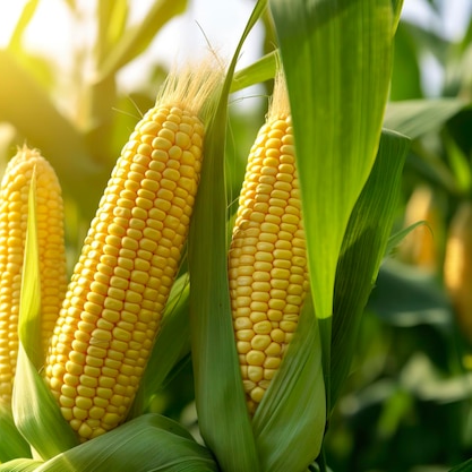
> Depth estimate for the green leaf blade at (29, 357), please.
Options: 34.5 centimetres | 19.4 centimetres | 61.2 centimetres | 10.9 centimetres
61.2 centimetres
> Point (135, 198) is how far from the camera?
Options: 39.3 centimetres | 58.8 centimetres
58.8 centimetres
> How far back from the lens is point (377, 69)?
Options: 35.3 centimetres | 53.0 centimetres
53.0 centimetres
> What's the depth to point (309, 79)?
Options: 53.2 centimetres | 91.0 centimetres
53.2 centimetres
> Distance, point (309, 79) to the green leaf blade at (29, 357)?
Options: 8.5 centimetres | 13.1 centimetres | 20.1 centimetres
20.1 centimetres
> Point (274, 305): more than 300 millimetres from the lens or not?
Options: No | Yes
Yes
